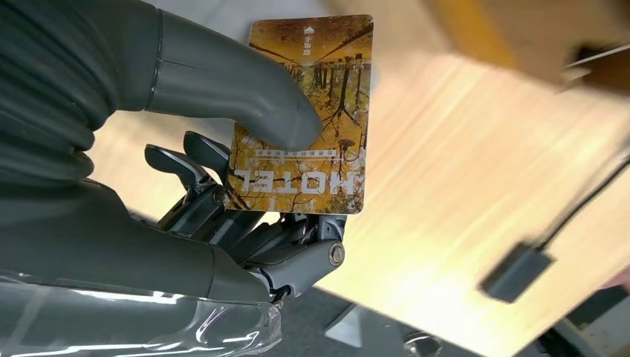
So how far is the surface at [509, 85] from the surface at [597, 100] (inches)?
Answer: I'd say 3.6 in.
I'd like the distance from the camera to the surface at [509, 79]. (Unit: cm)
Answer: I'd estimate 23.5 cm.
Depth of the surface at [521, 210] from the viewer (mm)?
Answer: I'd estimate 313 mm.
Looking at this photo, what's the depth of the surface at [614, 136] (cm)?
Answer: It's 28.7 cm away.
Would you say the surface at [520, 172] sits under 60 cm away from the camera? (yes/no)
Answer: Yes.
